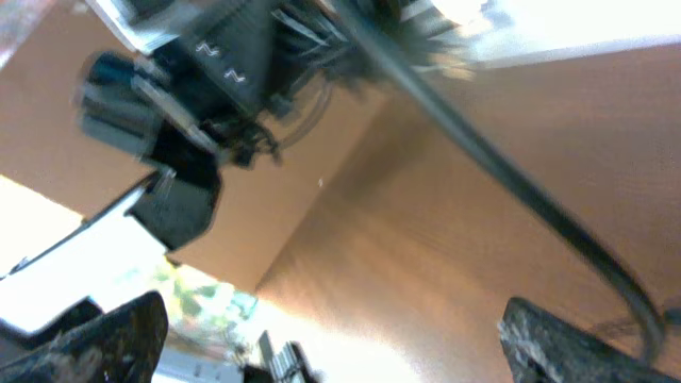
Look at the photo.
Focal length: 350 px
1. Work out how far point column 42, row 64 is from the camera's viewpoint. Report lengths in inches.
29.7 in
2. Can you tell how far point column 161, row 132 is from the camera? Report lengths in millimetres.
287 mm
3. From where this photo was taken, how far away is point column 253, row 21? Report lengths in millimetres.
187 mm
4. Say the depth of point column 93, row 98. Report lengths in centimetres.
26.7 cm
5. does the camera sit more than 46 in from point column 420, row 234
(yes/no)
no
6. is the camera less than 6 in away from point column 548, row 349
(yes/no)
yes
